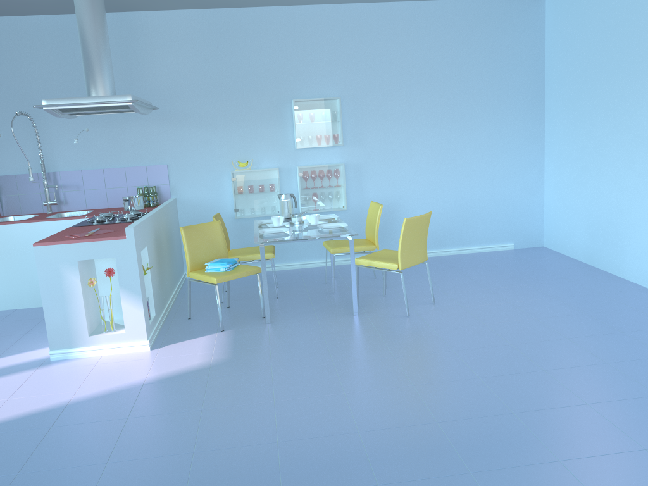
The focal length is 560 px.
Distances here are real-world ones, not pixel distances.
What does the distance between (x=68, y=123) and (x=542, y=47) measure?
4619mm

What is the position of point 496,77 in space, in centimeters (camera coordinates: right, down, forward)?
(171, -164, 557)

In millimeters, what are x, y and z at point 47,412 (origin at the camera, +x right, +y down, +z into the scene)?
(-1389, 851, 2822)

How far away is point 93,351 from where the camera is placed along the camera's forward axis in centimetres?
356

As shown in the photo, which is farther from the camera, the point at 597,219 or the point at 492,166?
the point at 492,166

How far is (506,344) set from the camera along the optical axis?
332 cm

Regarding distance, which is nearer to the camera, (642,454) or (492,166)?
(642,454)

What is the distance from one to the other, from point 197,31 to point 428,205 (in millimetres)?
2771

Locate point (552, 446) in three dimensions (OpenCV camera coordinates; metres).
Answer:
(0.91, 0.81, 2.24)

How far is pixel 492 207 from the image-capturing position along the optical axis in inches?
228

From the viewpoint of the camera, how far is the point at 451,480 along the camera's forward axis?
6.75 feet

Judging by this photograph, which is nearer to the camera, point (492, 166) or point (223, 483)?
point (223, 483)

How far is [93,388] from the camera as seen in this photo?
3076 mm

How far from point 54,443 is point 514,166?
483 centimetres

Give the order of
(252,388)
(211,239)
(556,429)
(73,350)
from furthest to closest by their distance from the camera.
1. (211,239)
2. (73,350)
3. (252,388)
4. (556,429)

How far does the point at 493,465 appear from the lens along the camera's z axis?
213 cm

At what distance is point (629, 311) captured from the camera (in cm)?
376

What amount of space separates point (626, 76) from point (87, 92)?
4071mm

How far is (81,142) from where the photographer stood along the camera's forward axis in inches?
205

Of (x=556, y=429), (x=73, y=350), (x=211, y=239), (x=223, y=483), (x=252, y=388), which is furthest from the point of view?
(x=211, y=239)

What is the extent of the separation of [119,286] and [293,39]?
2.98 meters

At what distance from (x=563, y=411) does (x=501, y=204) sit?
3.58m

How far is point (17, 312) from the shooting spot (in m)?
4.70
